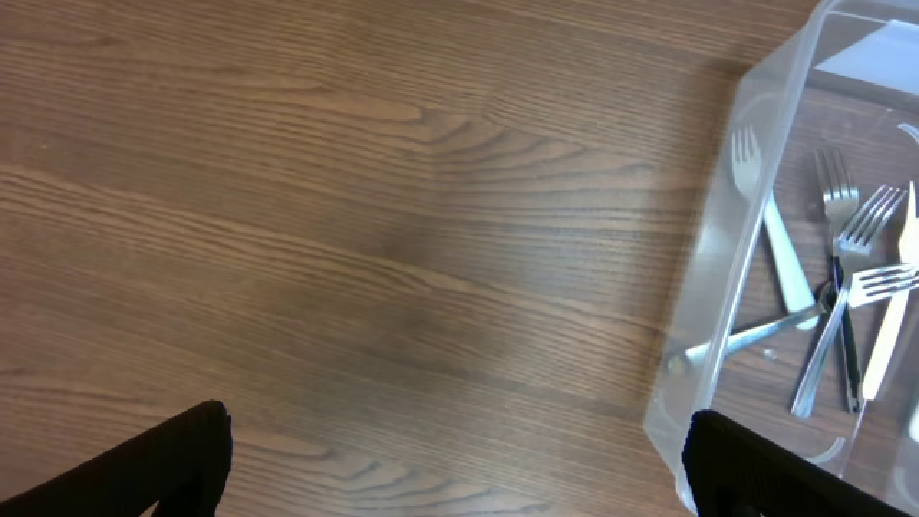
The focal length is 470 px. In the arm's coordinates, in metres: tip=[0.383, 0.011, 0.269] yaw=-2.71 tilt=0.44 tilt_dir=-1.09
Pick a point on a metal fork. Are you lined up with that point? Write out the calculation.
Metal fork: at (853, 244)
Where the gripper would land: (467, 296)
Gap right in the picture ≈ 0.301 m
Gap up in the picture ≈ 0.043 m
Picture right, in the arm's axes = (cos(yaw), sin(yaw)) = (cos(-2.71), sin(-2.71)) = (-0.908, -0.418)
Picture up, in the arm's axes = (-sin(yaw), cos(yaw)) = (0.418, -0.908)
Move = gap right * picture right + gap up * picture up = 0.301 * (-0.908, -0.418) + 0.043 * (0.418, -0.908) = (-0.255, -0.165) m
New position = tip + move = (0.383, 0.011) + (-0.255, -0.165) = (0.128, -0.154) m
Distance to move = sqrt((-0.255)^2 + (-0.165)^2) = 0.304 m
Lined up (within 0.02 m)? 0.304 >= 0.02, so no
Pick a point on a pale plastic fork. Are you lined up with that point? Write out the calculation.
Pale plastic fork: at (799, 300)
Where the gripper would land: (467, 296)
Gap right in the picture ≈ 0.256 m
Gap up in the picture ≈ 0.000 m
Picture right, in the arm's axes = (cos(yaw), sin(yaw)) = (cos(-2.71), sin(-2.71)) = (-0.908, -0.418)
Picture up, in the arm's axes = (-sin(yaw), cos(yaw)) = (0.418, -0.908)
Move = gap right * picture right + gap up * picture up = 0.256 * (-0.908, -0.418) + 0.000 * (0.418, -0.908) = (-0.232, -0.107) m
New position = tip + move = (0.383, 0.011) + (-0.232, -0.107) = (0.151, -0.096) m
Distance to move = sqrt((-0.232)^2 + (-0.107)^2) = 0.255 m
Lined up (within 0.02 m)? 0.255 >= 0.02, so no
